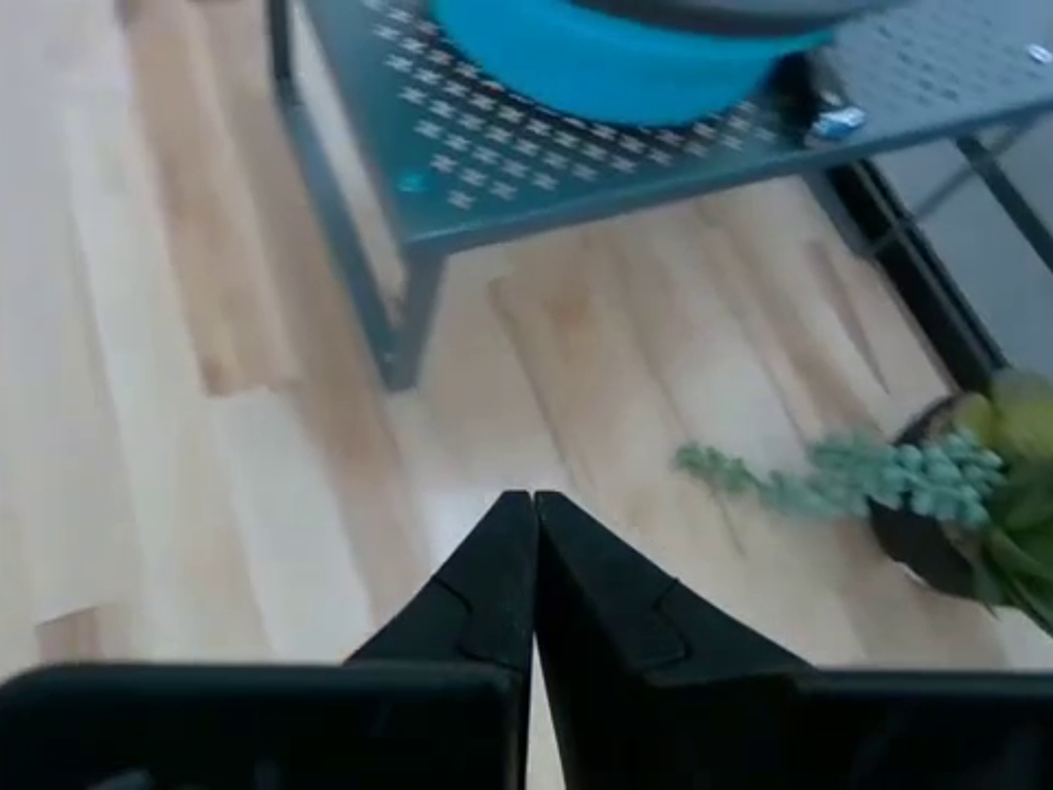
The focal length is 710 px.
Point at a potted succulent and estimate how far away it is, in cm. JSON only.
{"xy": [1014, 512], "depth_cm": 28.6}
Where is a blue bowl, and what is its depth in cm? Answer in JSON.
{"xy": [608, 69], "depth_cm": 21.9}
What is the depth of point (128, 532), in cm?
31.2
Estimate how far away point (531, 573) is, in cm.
7.7
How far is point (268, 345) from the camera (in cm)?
35.8
